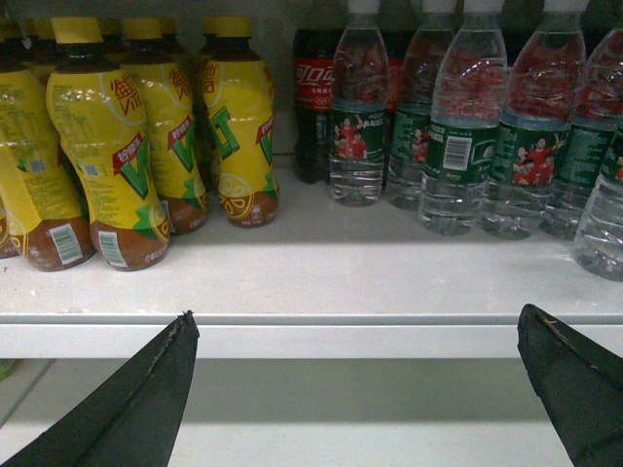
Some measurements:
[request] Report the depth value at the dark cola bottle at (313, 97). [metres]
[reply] Close to 0.465 metres.
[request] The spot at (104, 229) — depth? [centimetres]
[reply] Looks like 33.1 centimetres.
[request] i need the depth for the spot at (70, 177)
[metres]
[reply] About 0.341 metres.
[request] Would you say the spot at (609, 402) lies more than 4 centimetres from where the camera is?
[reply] Yes
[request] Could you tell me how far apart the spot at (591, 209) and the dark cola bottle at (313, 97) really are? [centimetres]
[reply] 31.2 centimetres
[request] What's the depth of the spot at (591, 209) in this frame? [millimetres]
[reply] 342 millimetres or so.
